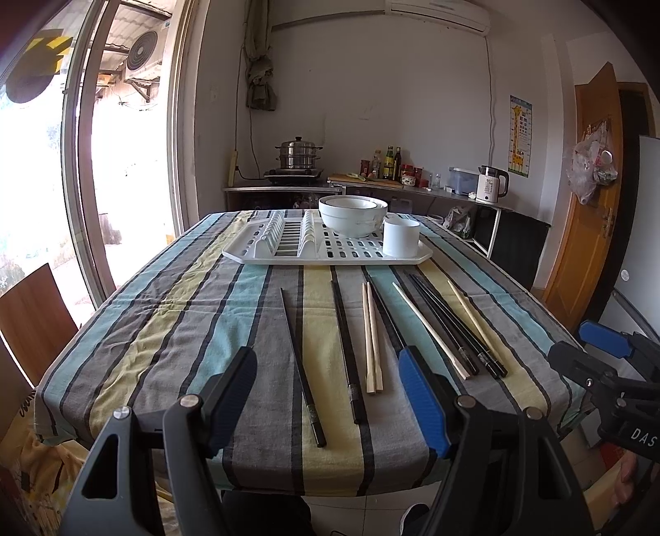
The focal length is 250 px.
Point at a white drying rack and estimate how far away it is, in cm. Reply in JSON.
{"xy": [289, 233], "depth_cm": 56.6}
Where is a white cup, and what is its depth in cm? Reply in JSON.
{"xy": [402, 233], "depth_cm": 42.5}
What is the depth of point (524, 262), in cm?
162.3
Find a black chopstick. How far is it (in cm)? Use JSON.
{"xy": [317, 429], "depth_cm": 16.9}
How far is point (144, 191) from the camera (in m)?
1.900
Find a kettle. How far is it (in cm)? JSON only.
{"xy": [489, 192], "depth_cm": 124.2}
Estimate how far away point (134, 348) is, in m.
0.223
